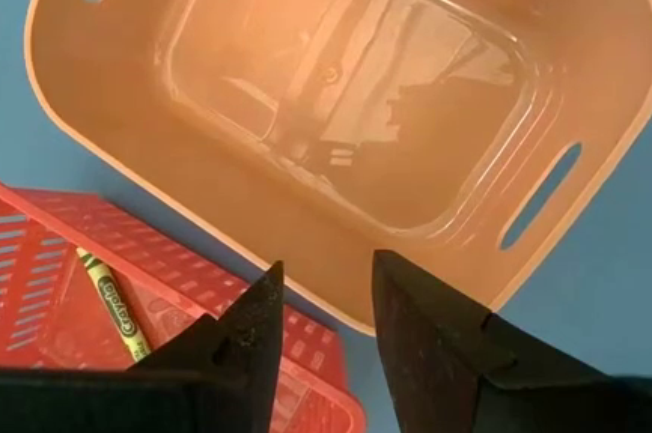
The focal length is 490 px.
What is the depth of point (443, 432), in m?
0.069
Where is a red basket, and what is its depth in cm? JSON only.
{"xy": [42, 277], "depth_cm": 22.2}
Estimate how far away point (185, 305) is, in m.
0.152
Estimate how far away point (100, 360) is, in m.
0.234
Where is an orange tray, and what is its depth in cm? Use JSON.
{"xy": [357, 95], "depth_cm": 17.7}
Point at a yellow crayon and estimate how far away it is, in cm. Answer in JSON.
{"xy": [118, 302], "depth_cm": 21.9}
